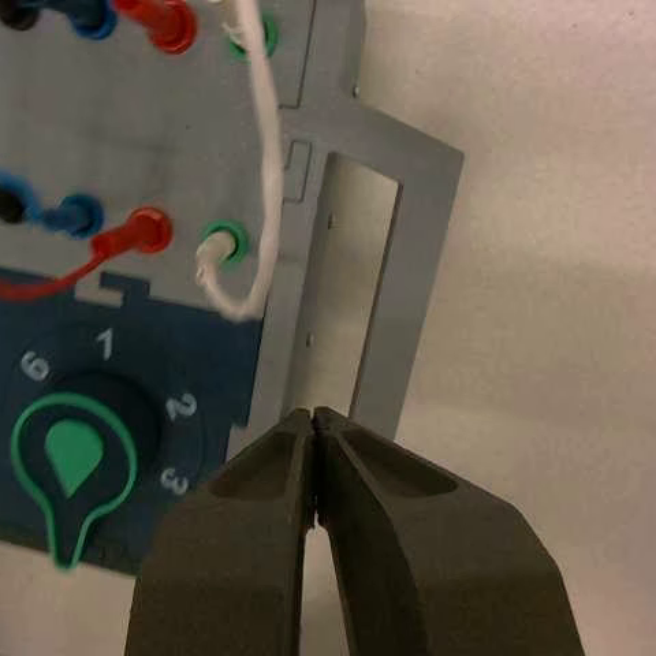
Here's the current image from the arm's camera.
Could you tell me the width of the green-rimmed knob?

4.2 centimeters

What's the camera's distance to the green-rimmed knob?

17.7 centimeters

